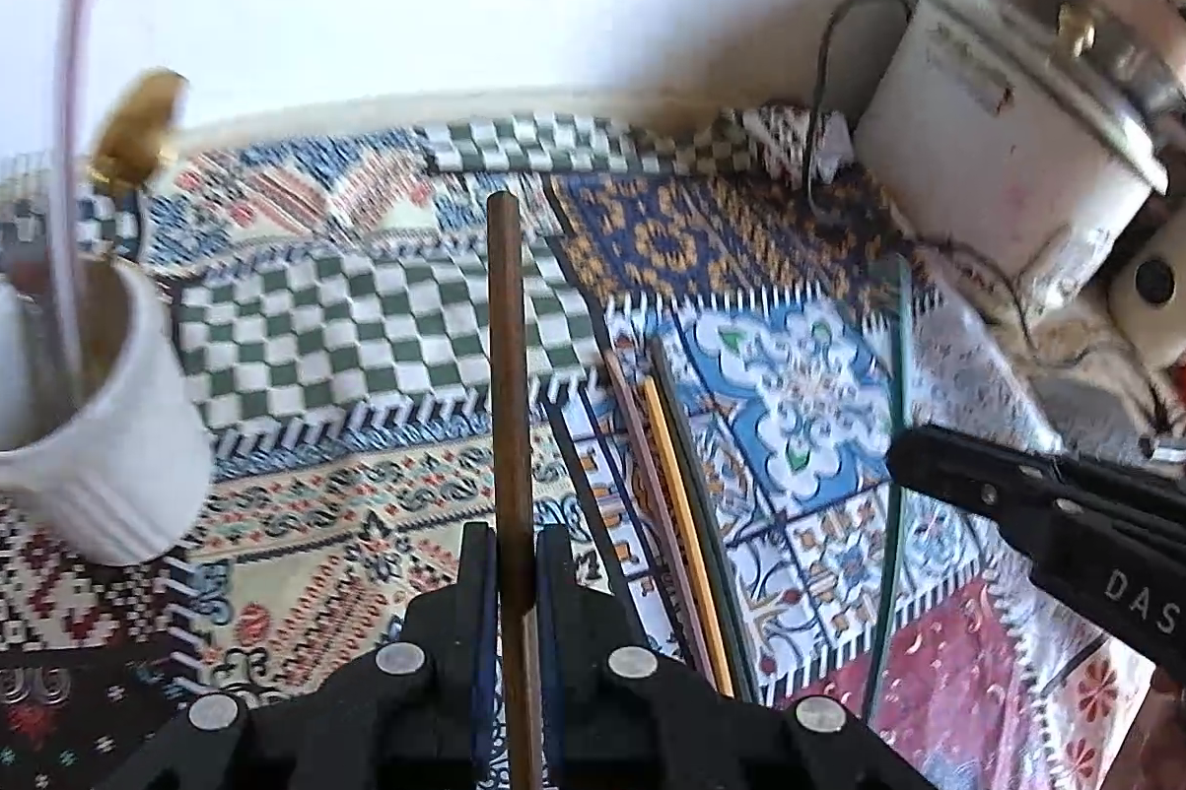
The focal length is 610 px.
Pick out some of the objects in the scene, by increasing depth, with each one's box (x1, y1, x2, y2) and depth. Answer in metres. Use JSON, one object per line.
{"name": "golden spoon", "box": [89, 69, 187, 201], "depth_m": 0.154}
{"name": "yellow chopstick", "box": [643, 376, 734, 696], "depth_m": 0.275}

